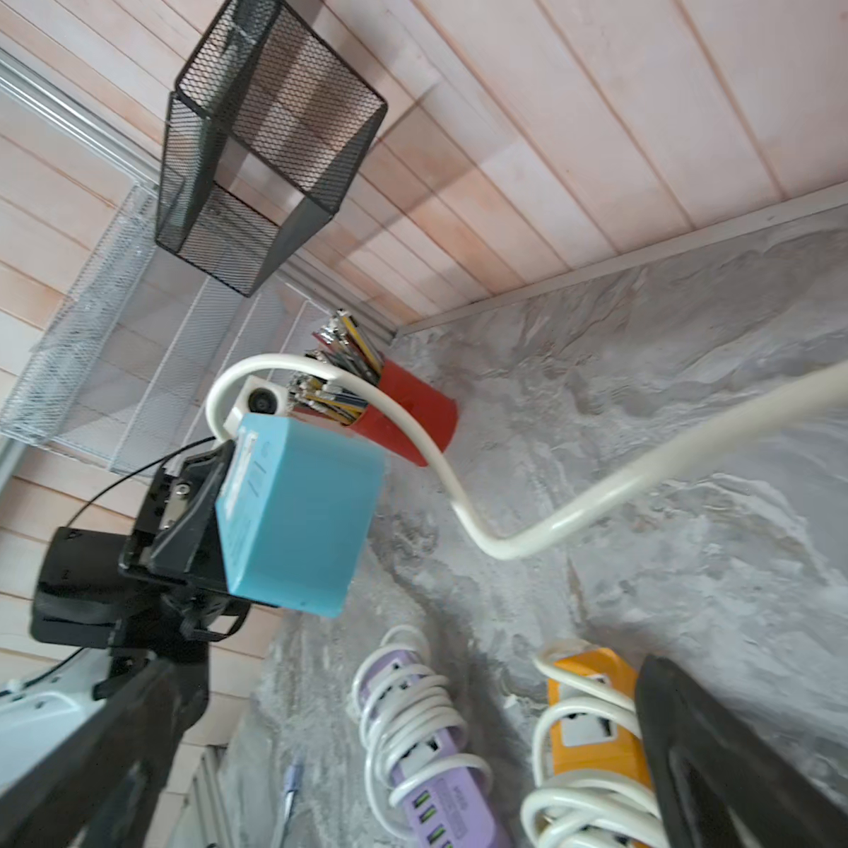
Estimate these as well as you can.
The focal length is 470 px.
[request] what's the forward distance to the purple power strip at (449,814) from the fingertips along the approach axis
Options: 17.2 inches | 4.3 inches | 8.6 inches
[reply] 4.3 inches
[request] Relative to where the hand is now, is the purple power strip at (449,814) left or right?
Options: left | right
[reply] right
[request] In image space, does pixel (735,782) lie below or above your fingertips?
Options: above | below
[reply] below
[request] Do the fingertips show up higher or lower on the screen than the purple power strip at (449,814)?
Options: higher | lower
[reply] higher
